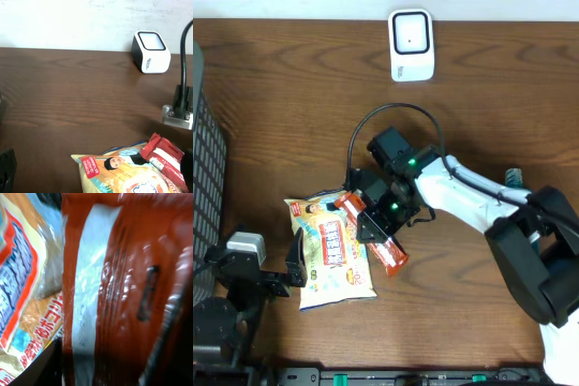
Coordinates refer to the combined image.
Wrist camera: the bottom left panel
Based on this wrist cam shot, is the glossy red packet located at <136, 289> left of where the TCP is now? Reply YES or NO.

NO.

